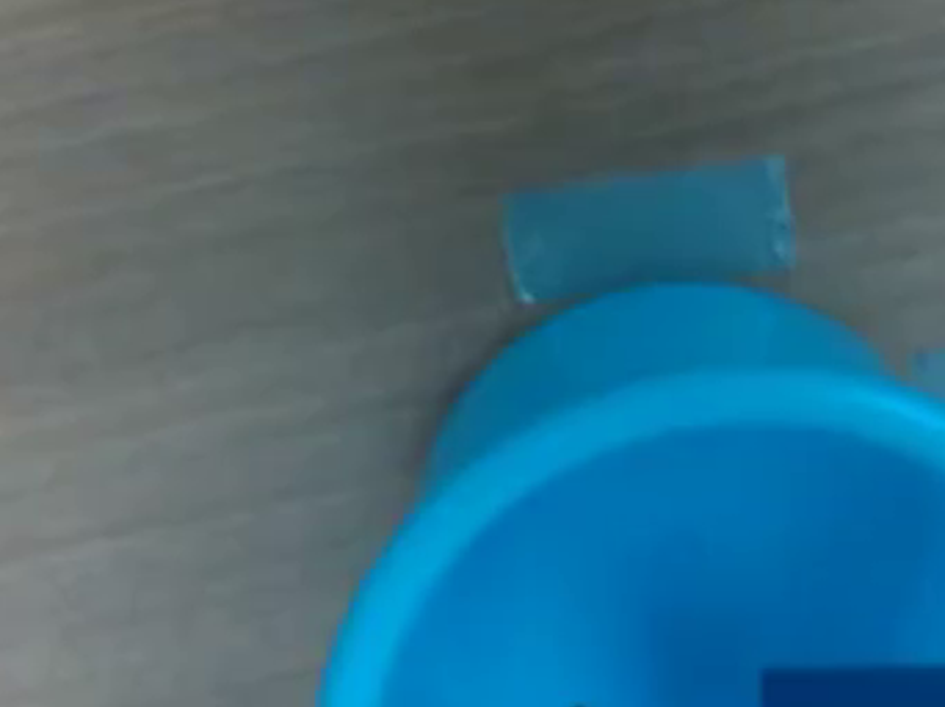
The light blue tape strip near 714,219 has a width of 0.016 m.
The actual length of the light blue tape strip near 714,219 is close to 0.044 m.
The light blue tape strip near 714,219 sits 0.259 m from the camera.
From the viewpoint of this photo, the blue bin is 0.265 m away.
